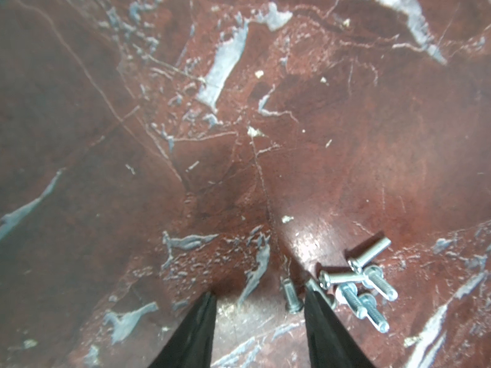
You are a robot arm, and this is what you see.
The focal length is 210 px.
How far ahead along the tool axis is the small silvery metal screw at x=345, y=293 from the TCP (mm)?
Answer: Around 6 millimetres to go.
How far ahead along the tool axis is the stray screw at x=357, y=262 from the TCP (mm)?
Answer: Around 10 millimetres to go.
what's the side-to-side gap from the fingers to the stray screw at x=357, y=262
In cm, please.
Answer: Around 4.7 centimetres right.
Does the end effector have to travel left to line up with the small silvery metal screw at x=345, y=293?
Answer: no
